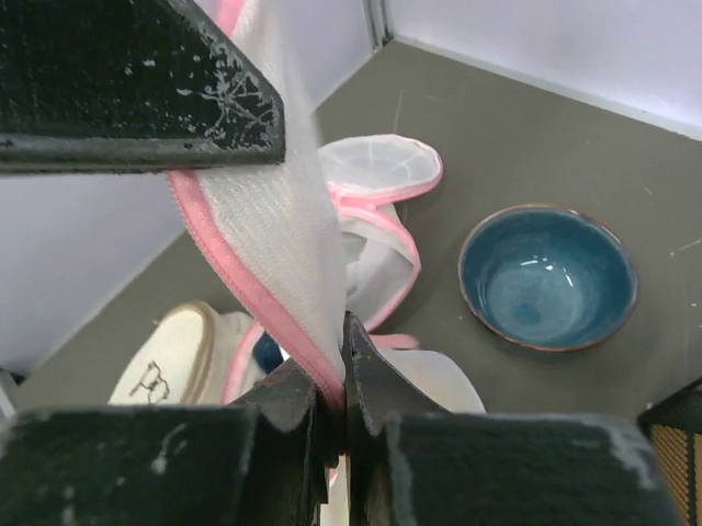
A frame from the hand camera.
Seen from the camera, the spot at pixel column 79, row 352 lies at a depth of 20 inches.
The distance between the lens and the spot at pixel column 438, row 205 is 20 inches.
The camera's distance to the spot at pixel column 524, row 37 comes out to 22 inches.
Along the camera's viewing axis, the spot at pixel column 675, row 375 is 14 inches out.
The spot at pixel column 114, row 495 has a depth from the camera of 1 inch.
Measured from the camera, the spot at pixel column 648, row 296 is 16 inches away.
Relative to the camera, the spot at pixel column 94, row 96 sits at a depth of 2 inches.
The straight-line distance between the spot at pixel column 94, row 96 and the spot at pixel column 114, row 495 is 2 inches.
